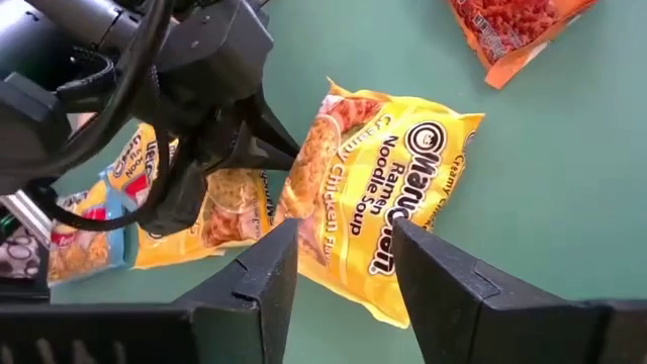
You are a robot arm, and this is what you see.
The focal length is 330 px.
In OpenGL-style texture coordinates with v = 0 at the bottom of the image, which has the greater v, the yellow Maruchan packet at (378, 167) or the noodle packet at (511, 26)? the noodle packet
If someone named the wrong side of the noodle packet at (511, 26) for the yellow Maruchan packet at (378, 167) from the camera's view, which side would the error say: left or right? right
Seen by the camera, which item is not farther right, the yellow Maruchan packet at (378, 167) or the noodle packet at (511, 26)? the yellow Maruchan packet
